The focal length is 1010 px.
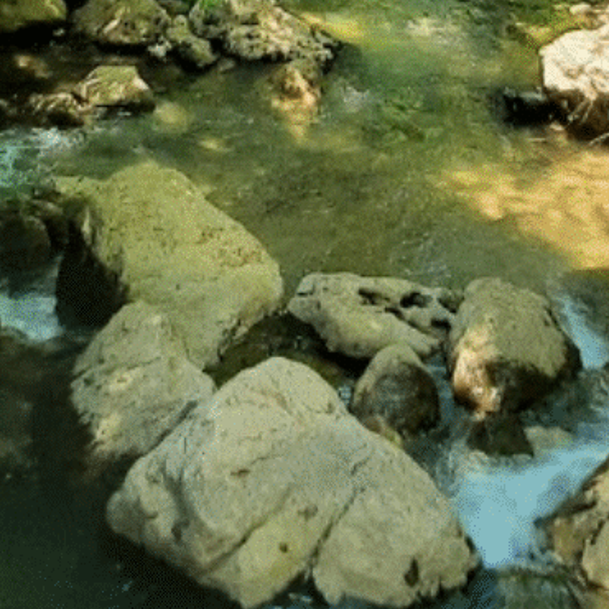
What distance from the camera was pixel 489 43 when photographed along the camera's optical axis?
11007mm

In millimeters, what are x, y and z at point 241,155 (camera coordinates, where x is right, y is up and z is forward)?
(-543, 1264, 8468)

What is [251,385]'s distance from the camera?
16.0ft

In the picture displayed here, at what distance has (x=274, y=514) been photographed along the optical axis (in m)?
4.54

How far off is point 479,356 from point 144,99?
189 inches

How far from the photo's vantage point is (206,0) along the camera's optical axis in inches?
258

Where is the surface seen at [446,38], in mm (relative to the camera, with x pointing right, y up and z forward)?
(1553, 2927, 11083)

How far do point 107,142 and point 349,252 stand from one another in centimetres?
263

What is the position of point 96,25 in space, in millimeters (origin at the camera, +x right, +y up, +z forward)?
(-2177, 2913, 10327)

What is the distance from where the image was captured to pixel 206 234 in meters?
6.62

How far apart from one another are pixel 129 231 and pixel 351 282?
4.87ft

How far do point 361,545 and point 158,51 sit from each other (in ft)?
22.8

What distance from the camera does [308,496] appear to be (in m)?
4.58

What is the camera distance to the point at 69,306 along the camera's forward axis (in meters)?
6.34

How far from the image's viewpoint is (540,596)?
4617 millimetres

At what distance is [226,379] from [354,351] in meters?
0.77

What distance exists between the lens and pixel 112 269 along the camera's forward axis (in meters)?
6.35
